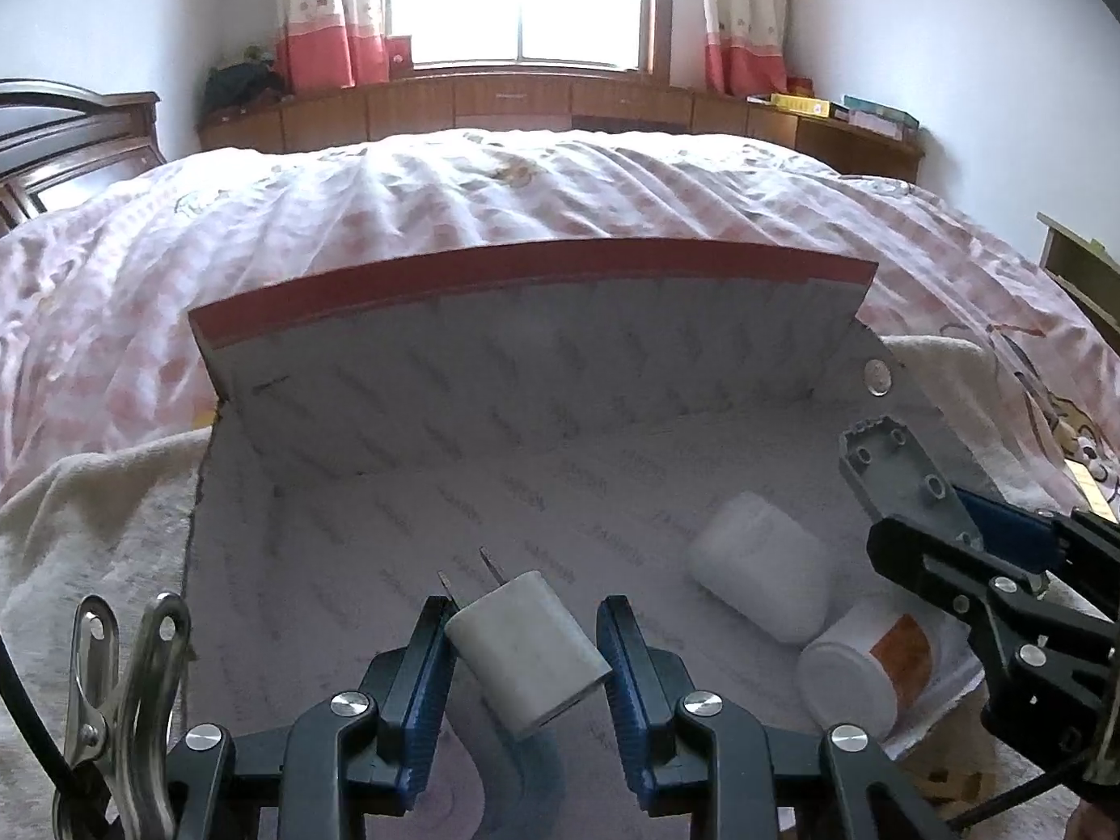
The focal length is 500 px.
- Does the orange label have to shift right or left so it's in the horizontal middle of the photo?
[a] left [b] right
- a
- In this wrist-camera shot, is the open box at (530,360) to the right or the left of the orange label?
[a] right [b] left
- b
- The orange label doesn't move. Which way, right or left, does the white plug adapter need to travel in the image to reach it?
[a] left [b] right
- b
